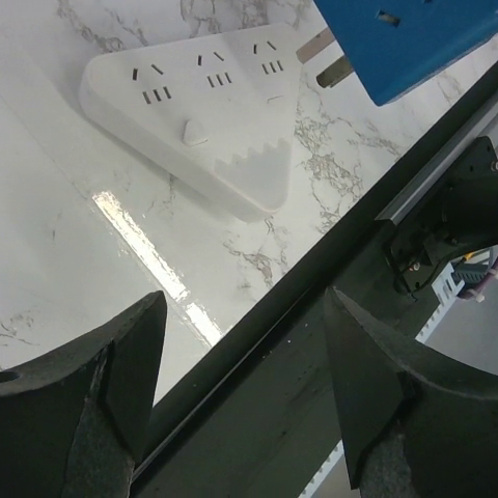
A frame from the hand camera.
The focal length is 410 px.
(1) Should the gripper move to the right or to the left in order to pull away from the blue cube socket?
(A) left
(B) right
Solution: (A)
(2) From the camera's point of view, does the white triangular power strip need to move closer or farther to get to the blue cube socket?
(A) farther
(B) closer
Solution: (B)
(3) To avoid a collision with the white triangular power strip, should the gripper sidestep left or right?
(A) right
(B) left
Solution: (A)
